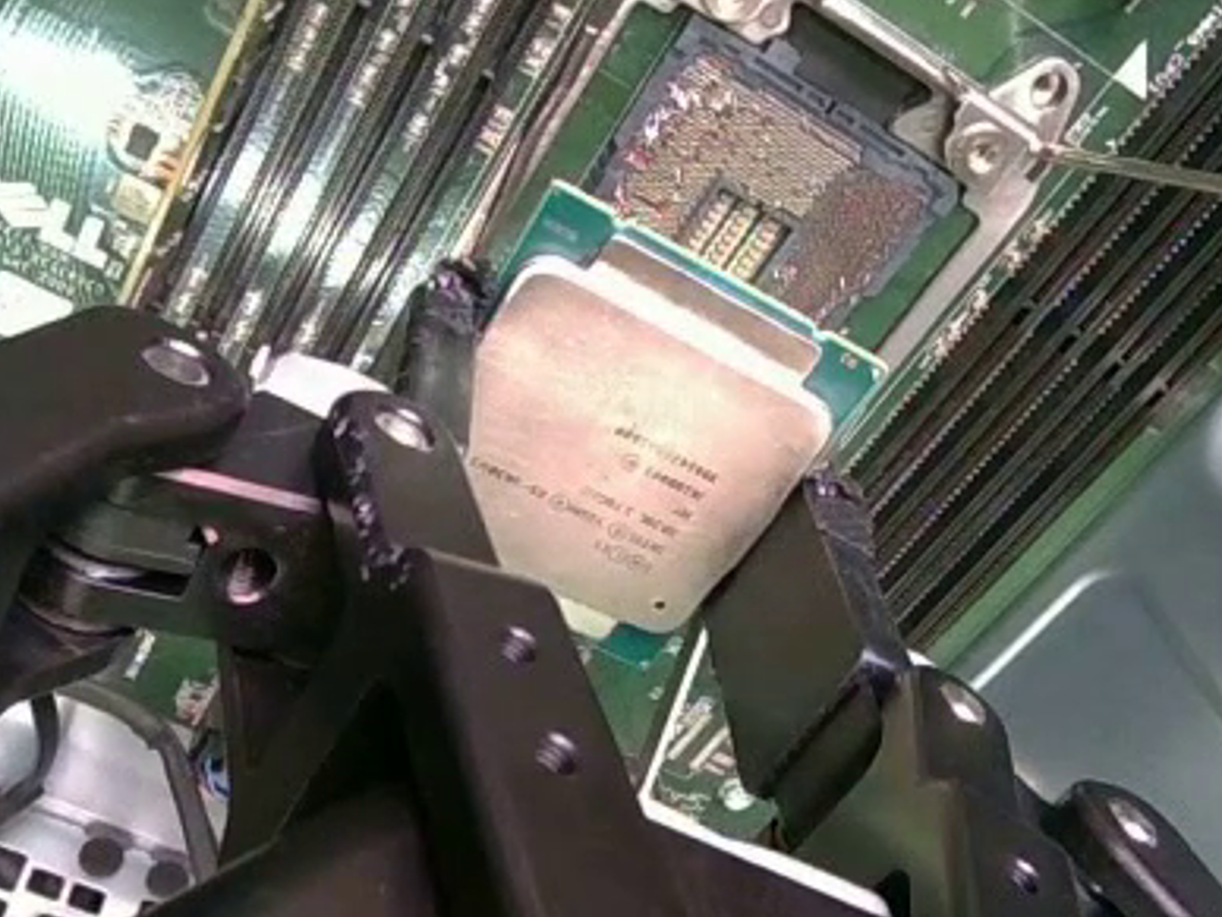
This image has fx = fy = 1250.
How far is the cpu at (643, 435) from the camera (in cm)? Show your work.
Physical size ≈ 4.1 cm
Opposite edges: (480, 344), (777, 510)
Size in the image = √((777 - 480)² + (510 - 344)²) = 340 px
Depth = focal length × physical size / size in the image = 1250 × 4.1 / 340 = 15.1 cm
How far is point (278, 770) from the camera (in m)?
0.102
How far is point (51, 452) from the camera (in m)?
0.088
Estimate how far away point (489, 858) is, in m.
0.070
